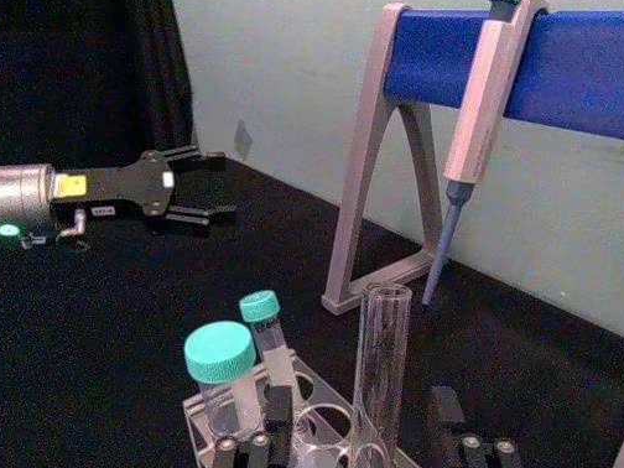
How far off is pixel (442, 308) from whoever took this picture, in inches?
The depth is 19 inches.

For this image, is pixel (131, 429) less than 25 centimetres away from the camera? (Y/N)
N

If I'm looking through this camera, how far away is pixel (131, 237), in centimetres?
I'd estimate 68 centimetres.

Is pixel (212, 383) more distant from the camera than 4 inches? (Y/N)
Y

